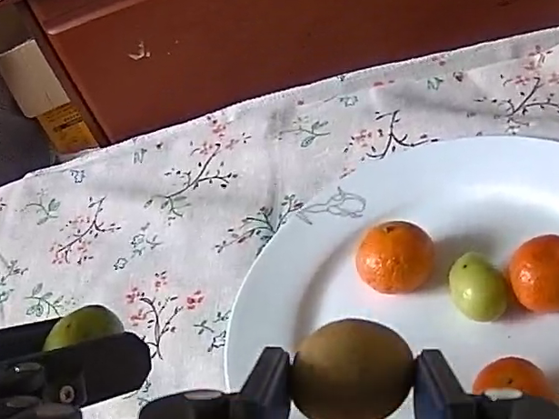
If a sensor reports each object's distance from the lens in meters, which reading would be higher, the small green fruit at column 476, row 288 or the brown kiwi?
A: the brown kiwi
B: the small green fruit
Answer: B: the small green fruit
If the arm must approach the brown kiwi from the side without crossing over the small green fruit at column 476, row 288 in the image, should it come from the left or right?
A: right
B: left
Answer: B: left
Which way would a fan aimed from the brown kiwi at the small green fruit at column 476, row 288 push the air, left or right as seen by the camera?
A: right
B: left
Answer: A: right
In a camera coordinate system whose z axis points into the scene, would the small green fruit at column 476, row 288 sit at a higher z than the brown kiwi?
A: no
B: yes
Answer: B: yes
